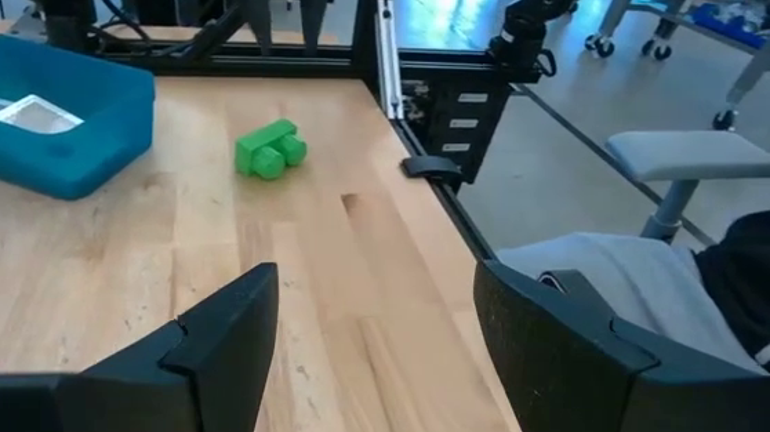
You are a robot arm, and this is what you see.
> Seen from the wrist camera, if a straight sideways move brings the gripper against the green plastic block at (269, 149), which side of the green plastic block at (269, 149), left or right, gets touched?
right
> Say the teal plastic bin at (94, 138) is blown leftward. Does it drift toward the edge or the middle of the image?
the edge
